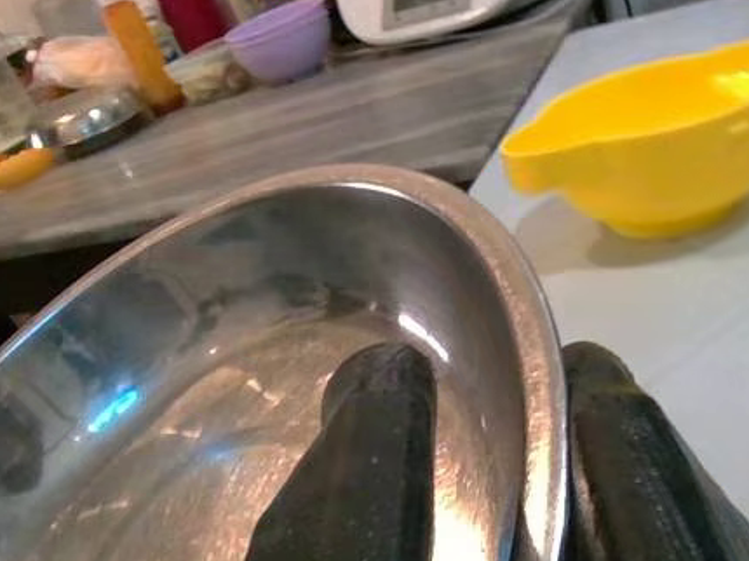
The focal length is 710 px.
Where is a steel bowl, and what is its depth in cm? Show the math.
Location: (91, 121)
Edge pixels: (32, 144), (140, 99)
Size in pixels = √((140 − 32)² + (144 − 99)²) = 117 px
Real size ≈ 15.0 cm
Depth = focal length × real size ÷ size in pixels = 710 × 15.0 ÷ 117 = 91.0 cm
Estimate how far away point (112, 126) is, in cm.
93.3
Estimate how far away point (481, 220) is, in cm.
11.5
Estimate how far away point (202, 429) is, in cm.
17.6
